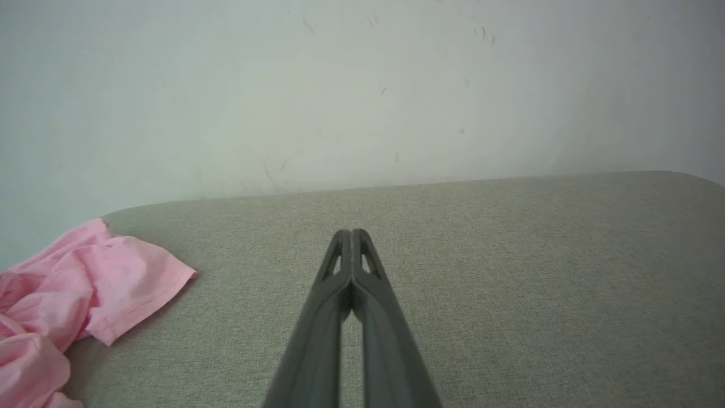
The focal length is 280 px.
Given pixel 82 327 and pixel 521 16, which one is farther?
pixel 521 16

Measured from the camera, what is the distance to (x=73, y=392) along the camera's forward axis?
0.668ft

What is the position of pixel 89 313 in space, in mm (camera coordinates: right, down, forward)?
(-250, 108, 243)

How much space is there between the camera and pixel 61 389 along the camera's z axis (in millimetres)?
204

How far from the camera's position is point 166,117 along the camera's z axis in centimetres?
46.5

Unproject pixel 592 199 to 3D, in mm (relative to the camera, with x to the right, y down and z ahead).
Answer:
(304, 4, 355)

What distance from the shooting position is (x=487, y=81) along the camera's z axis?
1.582 ft

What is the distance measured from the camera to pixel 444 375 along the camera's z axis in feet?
0.648

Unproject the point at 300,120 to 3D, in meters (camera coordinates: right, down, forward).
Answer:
(-0.106, -0.133, 0.492)

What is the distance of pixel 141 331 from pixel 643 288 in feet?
1.498

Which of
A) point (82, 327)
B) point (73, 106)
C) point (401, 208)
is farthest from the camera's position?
point (73, 106)

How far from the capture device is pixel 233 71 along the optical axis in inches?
17.10

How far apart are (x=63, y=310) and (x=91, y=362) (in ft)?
0.171

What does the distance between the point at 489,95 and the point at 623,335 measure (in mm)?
412

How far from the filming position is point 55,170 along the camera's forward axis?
0.498 metres

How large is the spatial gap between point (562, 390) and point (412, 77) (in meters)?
0.441

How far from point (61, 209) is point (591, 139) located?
111.7cm

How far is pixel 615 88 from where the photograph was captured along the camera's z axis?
50.7 cm

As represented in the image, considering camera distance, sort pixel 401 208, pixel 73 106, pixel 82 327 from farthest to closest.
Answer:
1. pixel 73 106
2. pixel 401 208
3. pixel 82 327

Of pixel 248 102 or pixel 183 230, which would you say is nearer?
pixel 183 230

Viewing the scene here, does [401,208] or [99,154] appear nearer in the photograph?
[401,208]

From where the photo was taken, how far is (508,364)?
0.200 metres

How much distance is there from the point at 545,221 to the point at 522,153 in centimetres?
30.6
